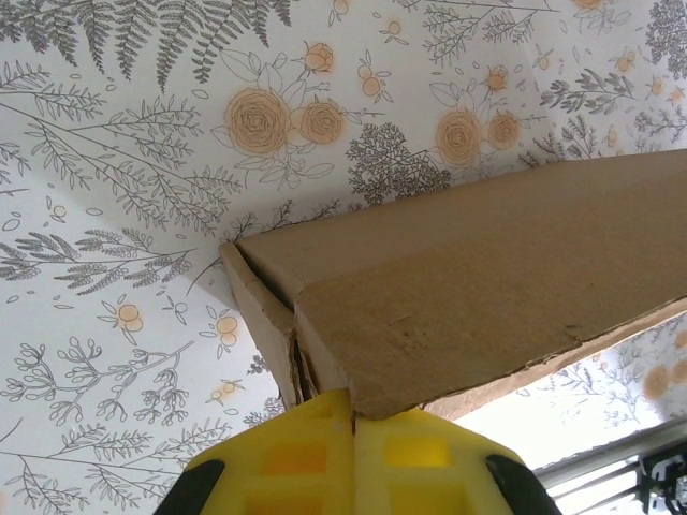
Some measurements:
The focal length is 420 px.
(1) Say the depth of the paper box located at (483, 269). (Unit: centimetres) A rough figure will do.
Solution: Roughly 13 centimetres.
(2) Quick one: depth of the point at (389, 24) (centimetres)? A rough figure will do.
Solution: About 28 centimetres.
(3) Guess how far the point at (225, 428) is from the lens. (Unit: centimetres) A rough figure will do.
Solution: Depth: 28 centimetres.
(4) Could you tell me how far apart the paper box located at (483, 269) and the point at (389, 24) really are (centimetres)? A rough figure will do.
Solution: approx 22 centimetres
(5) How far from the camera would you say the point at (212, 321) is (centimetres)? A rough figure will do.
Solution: 27 centimetres, roughly.
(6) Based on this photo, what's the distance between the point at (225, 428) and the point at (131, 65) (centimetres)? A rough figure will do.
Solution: Close to 23 centimetres.
